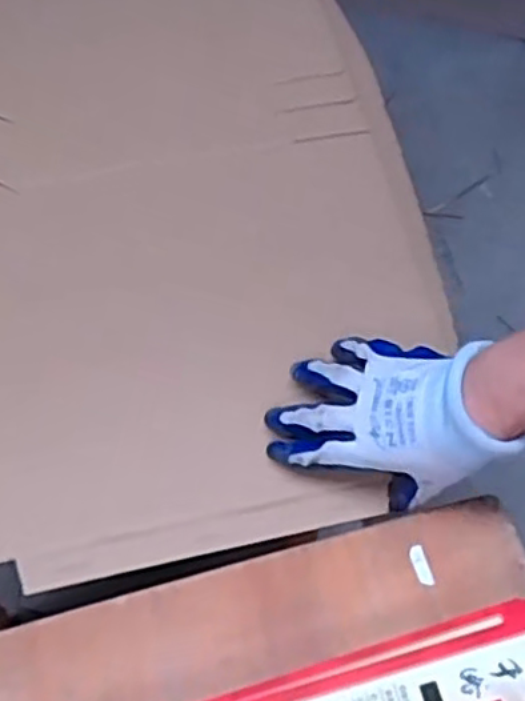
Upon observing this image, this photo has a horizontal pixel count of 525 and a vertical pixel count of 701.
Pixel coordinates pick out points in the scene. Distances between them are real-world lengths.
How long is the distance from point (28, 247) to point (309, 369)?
0.998 ft

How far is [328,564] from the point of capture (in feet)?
1.774

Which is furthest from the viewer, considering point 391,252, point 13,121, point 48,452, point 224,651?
point 13,121

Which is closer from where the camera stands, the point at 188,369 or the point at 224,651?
the point at 224,651

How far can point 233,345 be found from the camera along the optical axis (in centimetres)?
67.9

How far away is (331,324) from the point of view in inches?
26.62

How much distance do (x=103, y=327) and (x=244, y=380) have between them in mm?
133

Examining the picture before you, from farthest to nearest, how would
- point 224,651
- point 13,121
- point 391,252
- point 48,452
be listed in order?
point 13,121 → point 391,252 → point 48,452 → point 224,651

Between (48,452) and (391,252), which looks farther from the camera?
(391,252)

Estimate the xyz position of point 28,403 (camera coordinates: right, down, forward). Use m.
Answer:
(-0.181, 0.039, 0.650)

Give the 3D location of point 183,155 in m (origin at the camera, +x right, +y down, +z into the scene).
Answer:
(-0.073, -0.188, 0.755)

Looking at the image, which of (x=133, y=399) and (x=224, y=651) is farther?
(x=133, y=399)

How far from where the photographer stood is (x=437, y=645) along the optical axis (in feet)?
1.530

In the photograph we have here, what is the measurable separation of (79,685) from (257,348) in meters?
0.285

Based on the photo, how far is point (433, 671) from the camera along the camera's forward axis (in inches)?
17.78

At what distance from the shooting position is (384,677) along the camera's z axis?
1.487 feet

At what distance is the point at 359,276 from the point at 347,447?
0.210m

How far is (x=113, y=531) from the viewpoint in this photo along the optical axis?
0.579 metres

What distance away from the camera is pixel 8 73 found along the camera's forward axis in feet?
2.787

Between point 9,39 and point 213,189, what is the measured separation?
0.333m

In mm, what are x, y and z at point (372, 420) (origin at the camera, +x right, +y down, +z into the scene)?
(75, 45, 524)

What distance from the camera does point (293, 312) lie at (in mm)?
691

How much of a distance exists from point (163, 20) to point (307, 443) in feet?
1.737
